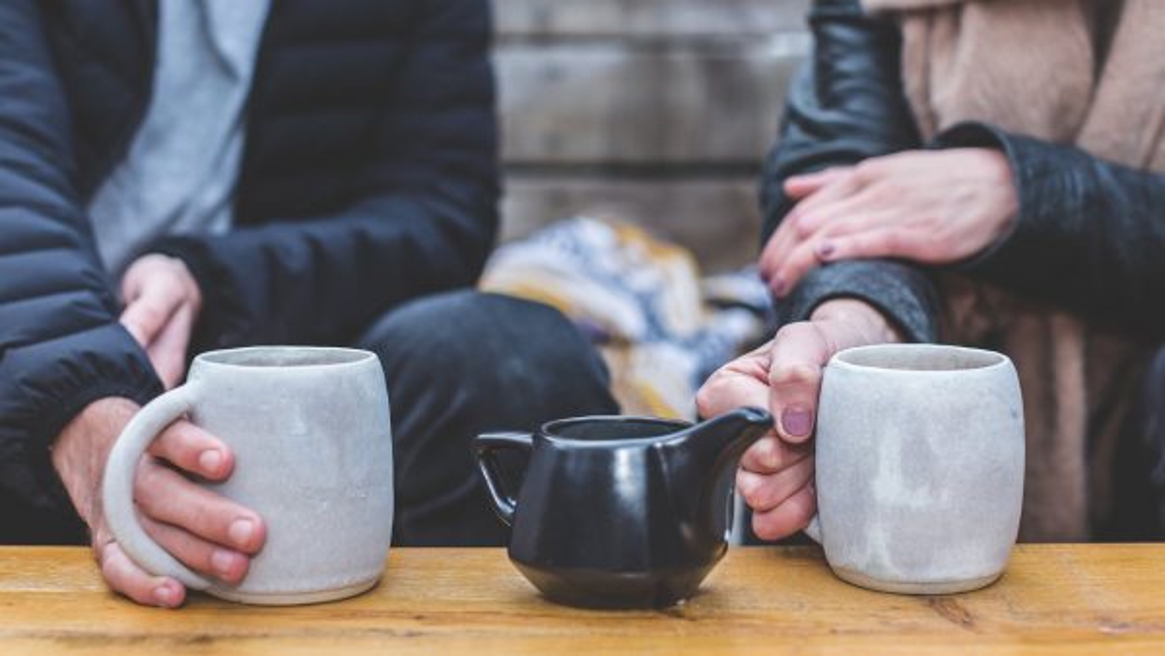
The overall length of the black ceramic creamer pitcher @ (622, 505) works out to 115 millimetres.
The real width of the white ceramic mug @ (280, 468) is roughly 115 millimetres.
Measured in 3D, the distance from the white ceramic mug @ (280, 468) to the black ceramic creamer pitcher @ (622, 505) is 145 millimetres.
The mug handle @ (125, 486) has a depth from the camera of 956 millimetres.
